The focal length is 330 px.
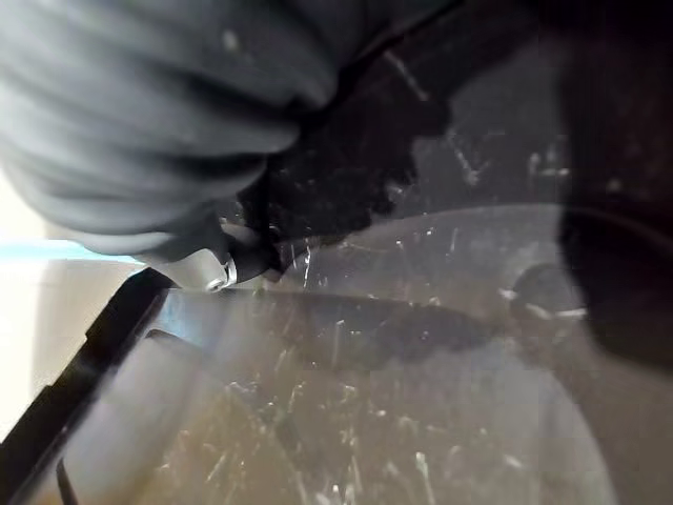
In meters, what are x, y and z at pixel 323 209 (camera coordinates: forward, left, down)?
(0.110, -0.001, -0.019)

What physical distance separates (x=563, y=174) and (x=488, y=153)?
21mm

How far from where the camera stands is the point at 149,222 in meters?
0.089

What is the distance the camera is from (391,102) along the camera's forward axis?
0.094 m

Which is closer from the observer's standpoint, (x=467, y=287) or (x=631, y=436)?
(x=631, y=436)

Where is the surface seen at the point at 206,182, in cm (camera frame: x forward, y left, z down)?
(8.6, 2.9, -2.2)

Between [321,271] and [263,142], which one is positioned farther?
[321,271]

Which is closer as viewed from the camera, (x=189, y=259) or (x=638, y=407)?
(x=638, y=407)

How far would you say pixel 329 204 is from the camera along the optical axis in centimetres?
10.9

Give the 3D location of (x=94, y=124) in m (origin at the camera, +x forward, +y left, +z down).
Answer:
(0.068, 0.046, -0.029)

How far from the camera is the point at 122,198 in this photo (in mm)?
80

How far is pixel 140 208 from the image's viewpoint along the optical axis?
84mm

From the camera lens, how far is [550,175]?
0.316ft

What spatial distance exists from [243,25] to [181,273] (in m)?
0.071

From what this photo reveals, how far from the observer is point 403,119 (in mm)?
95

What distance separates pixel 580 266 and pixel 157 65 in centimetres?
11.4

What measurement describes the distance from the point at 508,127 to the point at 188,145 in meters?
0.086

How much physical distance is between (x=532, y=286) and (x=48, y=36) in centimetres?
12.4

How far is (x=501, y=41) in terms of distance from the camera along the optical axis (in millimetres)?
86

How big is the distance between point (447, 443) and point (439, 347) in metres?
0.027

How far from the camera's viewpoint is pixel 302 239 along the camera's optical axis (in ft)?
0.370
